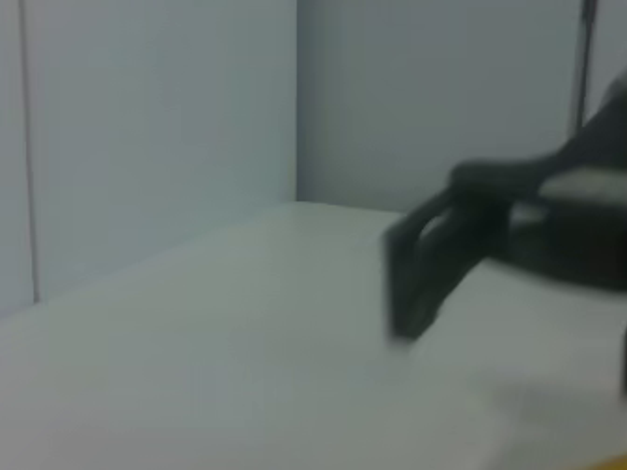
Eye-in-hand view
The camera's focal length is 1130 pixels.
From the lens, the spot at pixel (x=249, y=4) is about 87.5 centimeters away.
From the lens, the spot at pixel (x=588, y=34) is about 88.6 centimeters away.
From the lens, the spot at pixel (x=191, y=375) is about 59.9 centimeters away.
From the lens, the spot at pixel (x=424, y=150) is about 96.2 centimeters away.
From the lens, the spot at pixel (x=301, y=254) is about 83.7 centimeters away.
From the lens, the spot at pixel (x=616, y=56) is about 88.3 centimeters away.
